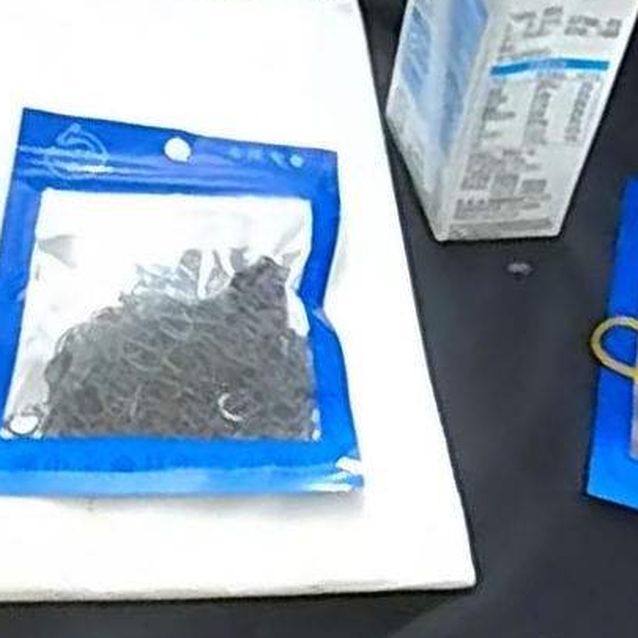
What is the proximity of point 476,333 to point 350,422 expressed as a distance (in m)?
0.058

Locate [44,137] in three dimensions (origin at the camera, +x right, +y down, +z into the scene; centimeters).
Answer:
(-8.2, -5.4, 34.6)

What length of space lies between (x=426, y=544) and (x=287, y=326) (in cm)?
6.9

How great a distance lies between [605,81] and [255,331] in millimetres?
122

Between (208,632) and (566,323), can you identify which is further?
(566,323)

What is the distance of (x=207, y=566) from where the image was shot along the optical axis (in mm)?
270

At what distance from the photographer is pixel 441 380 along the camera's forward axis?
0.319 metres

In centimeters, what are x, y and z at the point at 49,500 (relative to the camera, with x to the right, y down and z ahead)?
(-6.4, 4.3, 27.4)

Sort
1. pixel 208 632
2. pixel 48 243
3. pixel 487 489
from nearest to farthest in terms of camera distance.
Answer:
1. pixel 208 632
2. pixel 487 489
3. pixel 48 243

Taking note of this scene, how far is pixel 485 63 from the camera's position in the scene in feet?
1.036

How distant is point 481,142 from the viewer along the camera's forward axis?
1.096 ft

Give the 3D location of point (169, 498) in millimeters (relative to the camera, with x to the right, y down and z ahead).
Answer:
(-36, 43, 279)

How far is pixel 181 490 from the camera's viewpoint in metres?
0.280

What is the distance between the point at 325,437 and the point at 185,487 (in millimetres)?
37

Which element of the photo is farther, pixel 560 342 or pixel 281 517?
pixel 560 342

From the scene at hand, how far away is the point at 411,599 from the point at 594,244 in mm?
150

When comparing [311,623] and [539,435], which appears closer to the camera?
[311,623]

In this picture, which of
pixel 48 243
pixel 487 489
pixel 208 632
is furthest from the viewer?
pixel 48 243

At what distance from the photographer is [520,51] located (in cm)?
31.4

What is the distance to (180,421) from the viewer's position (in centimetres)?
29.0

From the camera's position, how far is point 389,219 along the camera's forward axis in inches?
14.32

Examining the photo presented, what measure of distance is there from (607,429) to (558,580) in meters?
0.052

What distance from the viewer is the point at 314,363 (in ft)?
1.000
